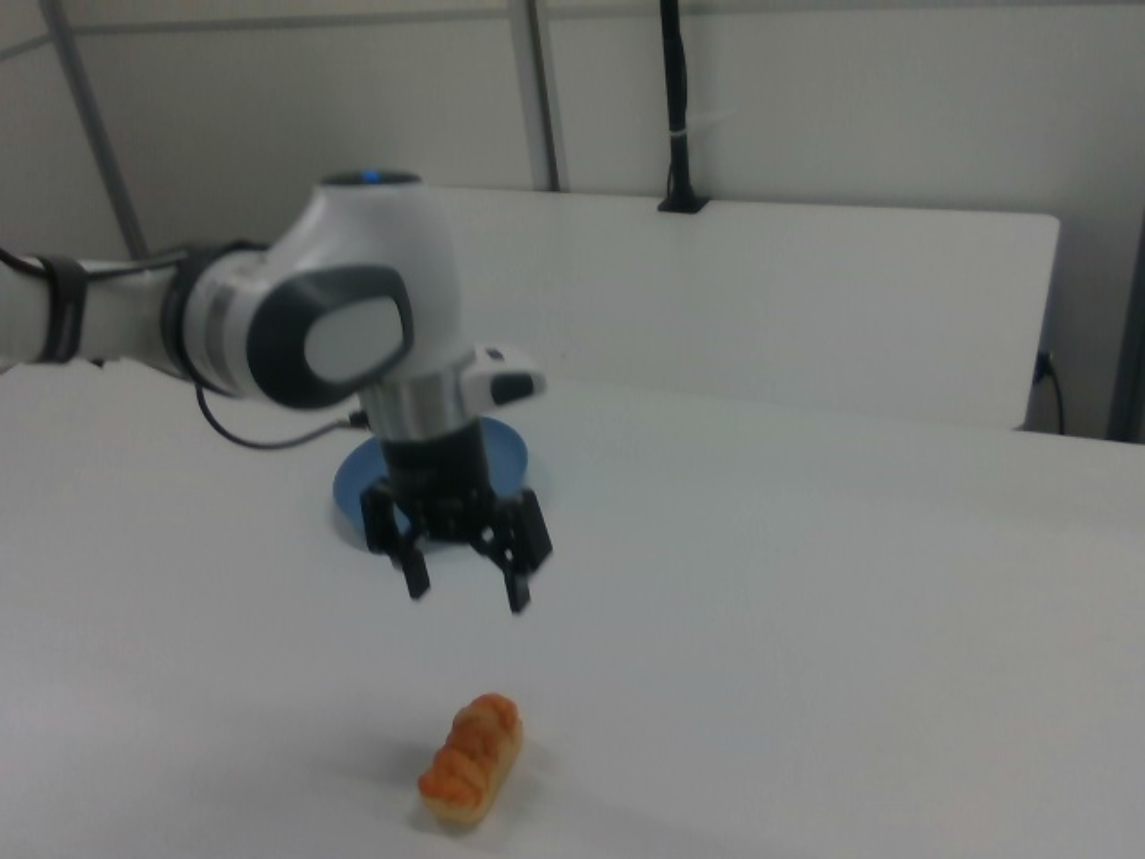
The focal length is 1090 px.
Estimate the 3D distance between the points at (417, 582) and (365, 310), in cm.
28.9
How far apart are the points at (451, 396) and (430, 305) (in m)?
0.067
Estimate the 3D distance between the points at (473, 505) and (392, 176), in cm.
24.5
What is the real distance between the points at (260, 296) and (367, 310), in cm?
6.3
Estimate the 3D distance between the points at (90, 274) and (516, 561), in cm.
35.0
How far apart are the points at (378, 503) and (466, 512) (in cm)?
8.0
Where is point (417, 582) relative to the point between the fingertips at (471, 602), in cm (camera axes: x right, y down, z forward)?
-4.3, -1.5, 0.7
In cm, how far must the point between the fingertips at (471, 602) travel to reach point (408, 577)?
5.3
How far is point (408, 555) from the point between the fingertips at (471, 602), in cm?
6.2
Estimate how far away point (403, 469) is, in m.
0.764
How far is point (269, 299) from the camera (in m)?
0.625
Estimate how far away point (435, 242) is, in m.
0.699
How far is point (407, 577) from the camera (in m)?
0.857
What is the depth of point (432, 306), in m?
0.706
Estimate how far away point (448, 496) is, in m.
0.770
